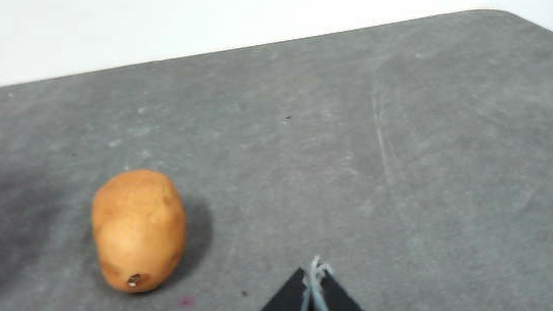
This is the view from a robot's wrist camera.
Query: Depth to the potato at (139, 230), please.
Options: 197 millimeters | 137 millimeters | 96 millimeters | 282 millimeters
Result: 282 millimeters
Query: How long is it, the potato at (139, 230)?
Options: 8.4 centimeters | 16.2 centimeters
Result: 8.4 centimeters
